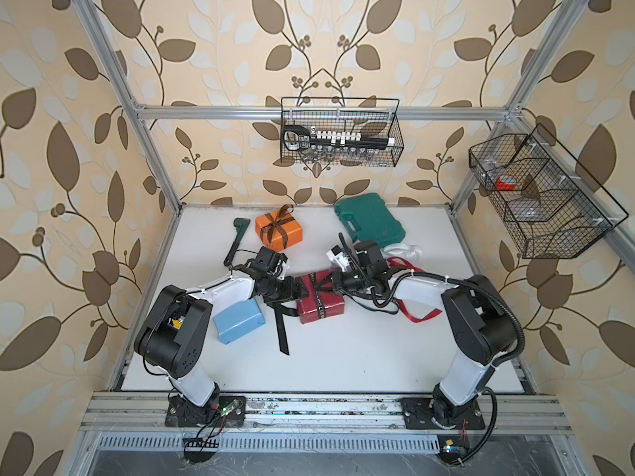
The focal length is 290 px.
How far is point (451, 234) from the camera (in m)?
1.139
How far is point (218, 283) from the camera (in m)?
0.580
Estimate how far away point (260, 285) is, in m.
0.688
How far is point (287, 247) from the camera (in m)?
1.080
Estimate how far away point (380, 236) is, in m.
1.055
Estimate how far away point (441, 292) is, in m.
0.538
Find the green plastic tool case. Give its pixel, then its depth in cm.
(366, 217), 113.2 cm
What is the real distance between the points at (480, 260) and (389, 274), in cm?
60.8
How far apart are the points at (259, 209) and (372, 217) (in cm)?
45.9
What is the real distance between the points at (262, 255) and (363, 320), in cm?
40.1
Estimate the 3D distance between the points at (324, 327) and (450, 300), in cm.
47.6
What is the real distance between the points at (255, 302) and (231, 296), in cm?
29.9
